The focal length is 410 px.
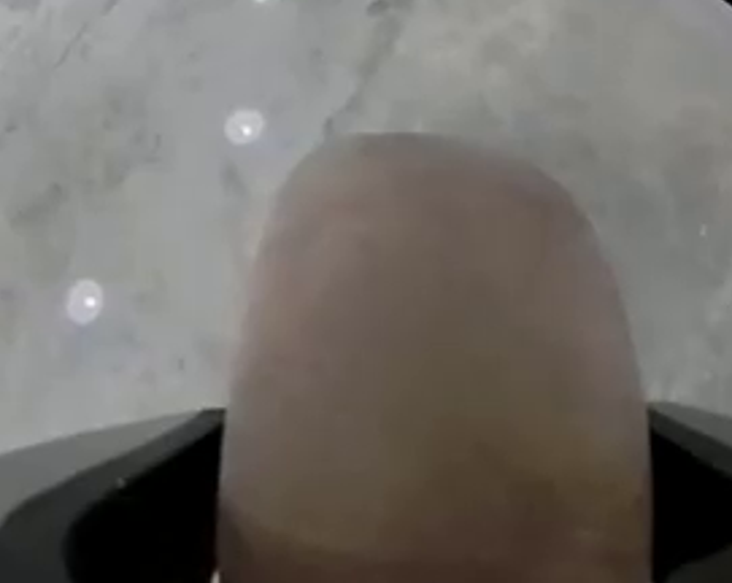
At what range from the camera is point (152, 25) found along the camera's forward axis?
0.134 metres

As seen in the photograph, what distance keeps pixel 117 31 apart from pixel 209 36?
0.044m

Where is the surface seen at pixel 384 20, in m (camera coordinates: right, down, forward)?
(0.005, -0.097, 0.127)

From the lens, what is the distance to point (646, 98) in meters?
0.119

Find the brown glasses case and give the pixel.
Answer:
[436,390]

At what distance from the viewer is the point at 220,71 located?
5.13 inches

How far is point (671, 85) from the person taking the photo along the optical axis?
0.388 feet

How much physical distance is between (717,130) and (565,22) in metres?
0.075

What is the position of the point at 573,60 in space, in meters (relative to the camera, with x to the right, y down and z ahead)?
(0.075, -0.083, 0.121)

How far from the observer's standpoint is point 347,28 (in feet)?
0.417

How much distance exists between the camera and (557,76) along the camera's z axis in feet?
0.394

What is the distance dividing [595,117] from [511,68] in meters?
0.034

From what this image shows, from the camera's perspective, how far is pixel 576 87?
0.119m

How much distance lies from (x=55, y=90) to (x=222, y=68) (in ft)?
0.240

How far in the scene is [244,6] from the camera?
13.2 centimetres
